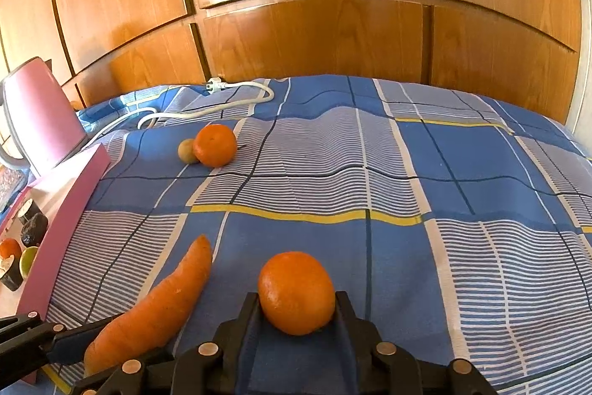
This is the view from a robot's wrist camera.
Q1. Hauling the orange at (x=295, y=287) over to the small yellow fruit at (x=185, y=150), which side of the orange at (x=295, y=287) is the trailing side, left or right?
A1. right

Q2. In a mirror-image copy of the picture, is the orange at (x=295, y=287) farther left than the small yellow fruit at (x=185, y=150)?
A2. yes

Q3. If a flash went off at the camera, which object would its light reach first, the orange at (x=295, y=287) or the small yellow fruit at (x=185, y=150)?
A3. the orange

Q4. Which statement about distance from the camera is true: the small yellow fruit at (x=185, y=150) is nearer or the orange at (x=295, y=287) is nearer?
A4. the orange is nearer

